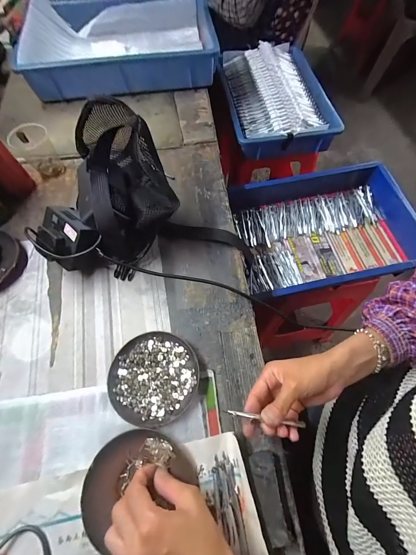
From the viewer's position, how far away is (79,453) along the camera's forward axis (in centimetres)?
31.8

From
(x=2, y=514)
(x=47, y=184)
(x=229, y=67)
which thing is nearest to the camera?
(x=2, y=514)

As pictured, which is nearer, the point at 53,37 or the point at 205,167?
the point at 205,167

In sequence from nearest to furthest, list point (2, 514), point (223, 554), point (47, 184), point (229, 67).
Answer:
point (223, 554) < point (2, 514) < point (47, 184) < point (229, 67)

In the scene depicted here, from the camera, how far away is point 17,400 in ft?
1.14

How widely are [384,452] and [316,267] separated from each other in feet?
1.28

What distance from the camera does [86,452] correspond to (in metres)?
0.32

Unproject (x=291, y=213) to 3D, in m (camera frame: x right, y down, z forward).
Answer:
(0.213, -0.162, 0.642)

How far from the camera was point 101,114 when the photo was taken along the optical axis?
1.238ft

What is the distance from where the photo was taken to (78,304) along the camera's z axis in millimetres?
404

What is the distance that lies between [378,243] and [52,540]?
766 mm

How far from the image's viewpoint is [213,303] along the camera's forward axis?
0.40 meters

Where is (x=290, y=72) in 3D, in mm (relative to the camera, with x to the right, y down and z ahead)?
(255, -626, 779)

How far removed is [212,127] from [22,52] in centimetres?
42.4

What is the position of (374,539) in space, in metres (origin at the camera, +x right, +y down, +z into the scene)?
(0.192, 0.301, 0.282)

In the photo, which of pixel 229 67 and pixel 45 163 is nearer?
pixel 45 163

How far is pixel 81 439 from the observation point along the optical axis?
0.32 metres

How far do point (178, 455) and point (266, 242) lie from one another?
465mm

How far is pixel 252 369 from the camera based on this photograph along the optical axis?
0.35m

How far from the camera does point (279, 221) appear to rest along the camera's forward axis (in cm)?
63.4

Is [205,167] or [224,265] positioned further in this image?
[205,167]

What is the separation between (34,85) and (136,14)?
31.7 cm

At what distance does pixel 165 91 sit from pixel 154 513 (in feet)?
2.46
